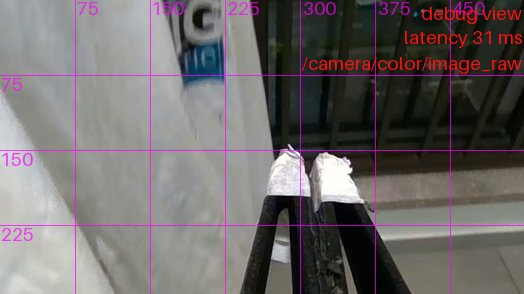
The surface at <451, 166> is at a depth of 1.2 m.
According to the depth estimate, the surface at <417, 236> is 1.3 m from the camera.
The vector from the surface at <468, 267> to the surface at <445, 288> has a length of 0.1 m.
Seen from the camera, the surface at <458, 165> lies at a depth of 1.2 m.
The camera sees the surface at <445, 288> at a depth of 1.2 m.
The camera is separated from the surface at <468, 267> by 1.3 m.
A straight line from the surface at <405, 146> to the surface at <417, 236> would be 0.3 m long.
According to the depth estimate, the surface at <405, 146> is 1.2 m from the camera.
